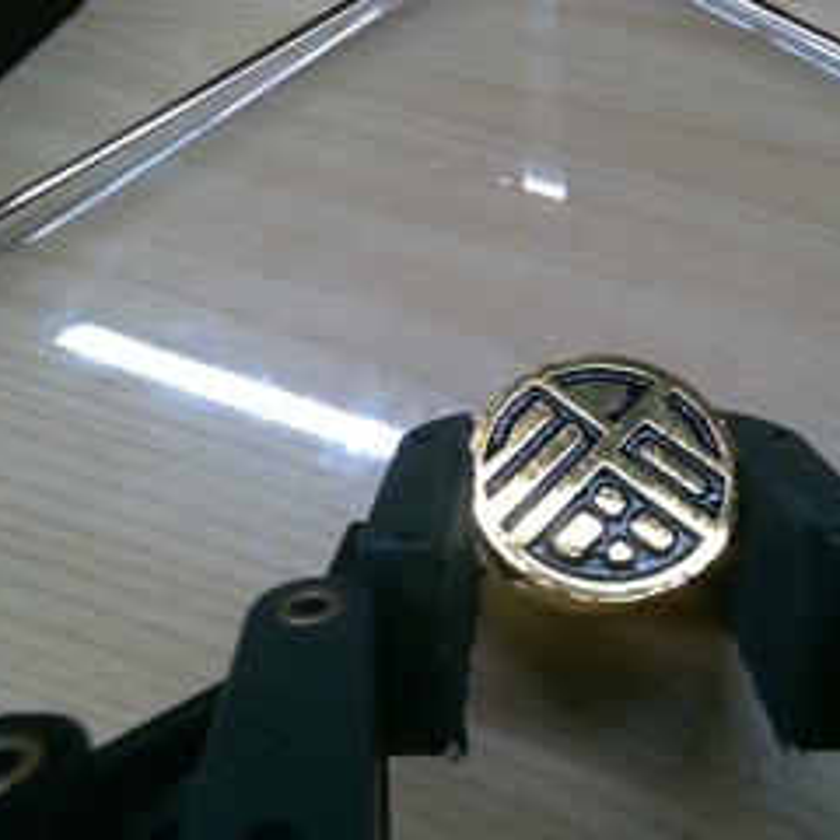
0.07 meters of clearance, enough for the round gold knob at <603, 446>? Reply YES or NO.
YES
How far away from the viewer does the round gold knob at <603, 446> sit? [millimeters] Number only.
87
